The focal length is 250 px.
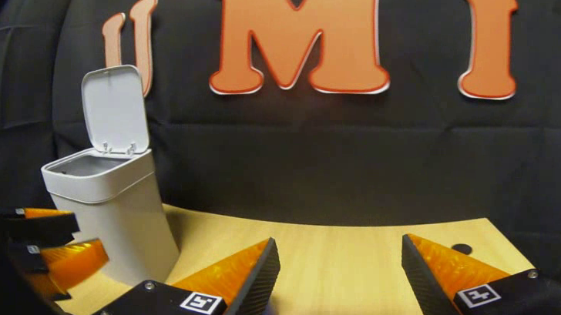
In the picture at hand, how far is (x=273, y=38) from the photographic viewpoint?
41.1cm

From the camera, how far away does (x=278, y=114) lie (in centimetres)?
48.3

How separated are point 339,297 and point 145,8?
81.6 cm

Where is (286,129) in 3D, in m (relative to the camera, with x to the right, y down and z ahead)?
(0.011, -0.064, 0.494)

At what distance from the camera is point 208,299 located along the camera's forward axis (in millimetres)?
80

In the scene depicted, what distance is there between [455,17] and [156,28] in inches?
26.08

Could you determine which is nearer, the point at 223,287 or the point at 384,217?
the point at 223,287

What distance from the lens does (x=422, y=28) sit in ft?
1.121

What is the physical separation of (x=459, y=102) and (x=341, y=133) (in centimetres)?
25.4

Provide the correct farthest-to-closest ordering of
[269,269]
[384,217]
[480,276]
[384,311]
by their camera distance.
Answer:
[384,217] > [384,311] > [269,269] > [480,276]

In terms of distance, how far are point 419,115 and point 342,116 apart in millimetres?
154

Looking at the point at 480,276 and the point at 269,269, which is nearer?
the point at 480,276

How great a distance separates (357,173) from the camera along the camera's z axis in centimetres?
50.4

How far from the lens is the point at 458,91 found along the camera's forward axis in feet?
1.224

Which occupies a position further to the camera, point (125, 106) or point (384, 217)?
point (384, 217)

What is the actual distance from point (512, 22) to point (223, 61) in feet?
2.087

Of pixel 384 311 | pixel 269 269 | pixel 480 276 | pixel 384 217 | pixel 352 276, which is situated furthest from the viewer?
pixel 384 217

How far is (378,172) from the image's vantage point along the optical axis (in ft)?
1.616

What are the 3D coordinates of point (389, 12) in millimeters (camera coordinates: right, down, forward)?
(186, -299, 345)

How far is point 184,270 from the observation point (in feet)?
1.482

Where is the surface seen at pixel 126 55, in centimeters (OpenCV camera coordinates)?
(-42.5, -28.0, 51.1)

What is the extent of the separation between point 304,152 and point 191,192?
35.1 centimetres

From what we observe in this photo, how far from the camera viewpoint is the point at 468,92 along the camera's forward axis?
0.367m
